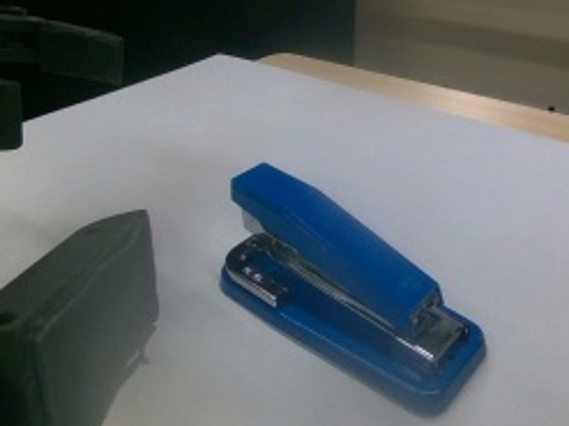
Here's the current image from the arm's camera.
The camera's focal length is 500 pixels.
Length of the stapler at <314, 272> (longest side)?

The physical length of the stapler at <314, 272> comes to roughly 5.0 inches.

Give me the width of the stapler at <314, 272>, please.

The span of the stapler at <314, 272> from edge to edge is 2.3 inches.

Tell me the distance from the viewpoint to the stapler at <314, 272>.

Seen from the camera, the stapler at <314, 272> lies at a depth of 9.2 inches.

